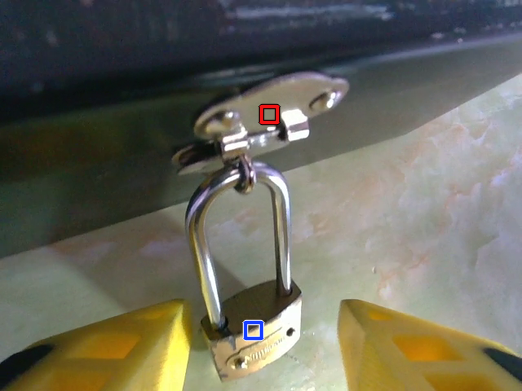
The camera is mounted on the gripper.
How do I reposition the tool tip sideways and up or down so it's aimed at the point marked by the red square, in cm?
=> Right: 0.1 cm, up: 6.1 cm
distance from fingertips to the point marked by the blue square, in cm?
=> Approximately 1.1 cm
